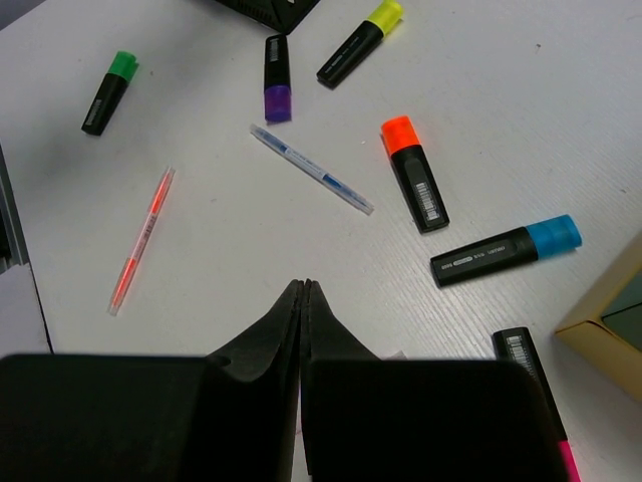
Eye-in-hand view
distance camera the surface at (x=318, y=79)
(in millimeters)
398 millimeters.
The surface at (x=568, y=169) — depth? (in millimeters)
The camera is 310 millimeters from the surface at (x=568, y=169).
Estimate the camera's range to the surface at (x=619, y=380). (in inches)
Its depth is about 9.7 inches.
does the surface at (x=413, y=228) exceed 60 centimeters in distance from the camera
no
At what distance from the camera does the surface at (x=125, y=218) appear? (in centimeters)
Approximately 39.9 centimeters.
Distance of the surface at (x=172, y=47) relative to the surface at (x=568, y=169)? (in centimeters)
Just about 44.3 centimeters.
